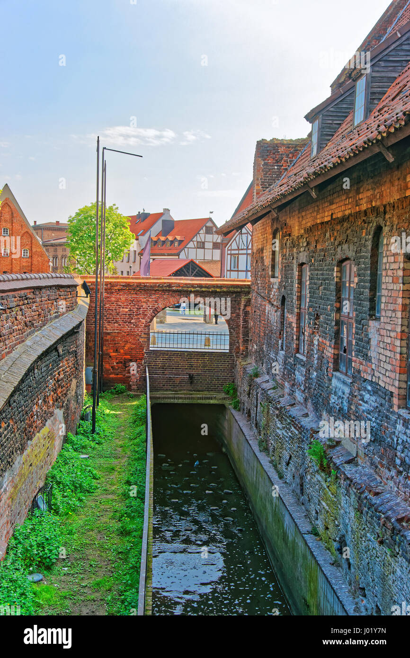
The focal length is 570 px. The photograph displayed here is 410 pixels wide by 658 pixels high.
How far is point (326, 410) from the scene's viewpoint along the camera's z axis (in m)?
8.67

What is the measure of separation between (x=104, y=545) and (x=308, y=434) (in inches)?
137

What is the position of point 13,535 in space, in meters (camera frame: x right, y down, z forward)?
(-2.14, 2.31, 6.42)

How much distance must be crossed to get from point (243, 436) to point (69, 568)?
25.3 ft

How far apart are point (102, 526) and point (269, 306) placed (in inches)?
296

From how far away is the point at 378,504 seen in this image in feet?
19.1

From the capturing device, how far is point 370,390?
6.85 m

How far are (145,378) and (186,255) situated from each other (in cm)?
3368

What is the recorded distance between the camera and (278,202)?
33.1 feet

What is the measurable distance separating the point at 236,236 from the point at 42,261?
16.5m

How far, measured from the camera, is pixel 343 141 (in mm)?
8188

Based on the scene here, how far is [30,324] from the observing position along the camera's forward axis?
295 inches

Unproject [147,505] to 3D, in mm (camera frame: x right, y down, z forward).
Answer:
(-733, 2246, 7312)

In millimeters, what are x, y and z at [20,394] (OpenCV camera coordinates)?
(-2194, 780, 6832)

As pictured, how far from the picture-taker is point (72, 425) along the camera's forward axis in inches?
453

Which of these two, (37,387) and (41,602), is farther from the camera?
(37,387)

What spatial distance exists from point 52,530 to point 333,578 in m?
3.48

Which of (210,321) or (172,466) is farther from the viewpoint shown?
(210,321)

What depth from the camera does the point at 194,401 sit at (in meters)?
18.2

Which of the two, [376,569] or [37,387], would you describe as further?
[37,387]

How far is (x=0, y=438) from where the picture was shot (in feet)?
19.1
